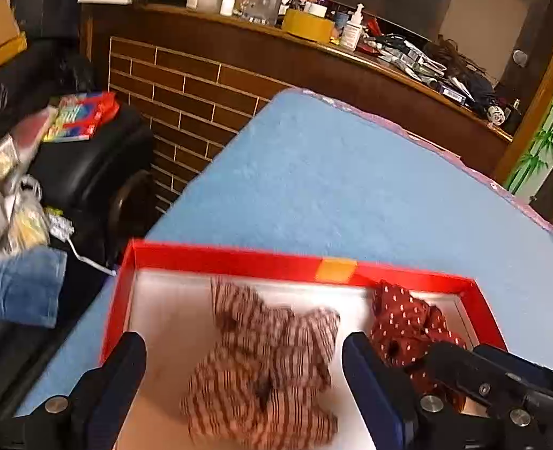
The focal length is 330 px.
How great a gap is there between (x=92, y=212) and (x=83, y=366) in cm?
67.3

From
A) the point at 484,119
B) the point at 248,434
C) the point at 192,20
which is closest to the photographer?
the point at 248,434

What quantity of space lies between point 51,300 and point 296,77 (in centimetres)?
68.5

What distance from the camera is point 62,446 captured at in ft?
0.164

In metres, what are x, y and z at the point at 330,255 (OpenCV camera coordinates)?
(0.043, 0.023, 0.258)

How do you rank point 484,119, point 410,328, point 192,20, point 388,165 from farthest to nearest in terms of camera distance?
point 192,20 > point 484,119 > point 388,165 > point 410,328

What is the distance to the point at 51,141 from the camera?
0.649 meters

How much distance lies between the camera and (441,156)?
52.1 centimetres

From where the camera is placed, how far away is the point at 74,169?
2.097 feet

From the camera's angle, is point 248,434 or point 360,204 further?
point 360,204

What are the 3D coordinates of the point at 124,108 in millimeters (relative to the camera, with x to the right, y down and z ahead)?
(-389, -313, 760)

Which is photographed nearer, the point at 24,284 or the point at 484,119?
the point at 24,284

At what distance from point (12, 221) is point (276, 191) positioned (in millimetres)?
578

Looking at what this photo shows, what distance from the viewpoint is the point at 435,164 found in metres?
0.484

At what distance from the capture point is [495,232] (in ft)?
1.298

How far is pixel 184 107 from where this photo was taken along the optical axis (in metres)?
0.796

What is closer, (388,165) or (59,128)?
(388,165)

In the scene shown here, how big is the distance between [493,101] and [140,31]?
86.7 centimetres

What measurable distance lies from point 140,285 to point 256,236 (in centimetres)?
10.2

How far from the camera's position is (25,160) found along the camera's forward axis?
0.593 m

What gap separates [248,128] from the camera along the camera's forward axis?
1.252 feet

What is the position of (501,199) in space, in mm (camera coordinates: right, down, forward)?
(412, -54, 500)

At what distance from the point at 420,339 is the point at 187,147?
81.5cm
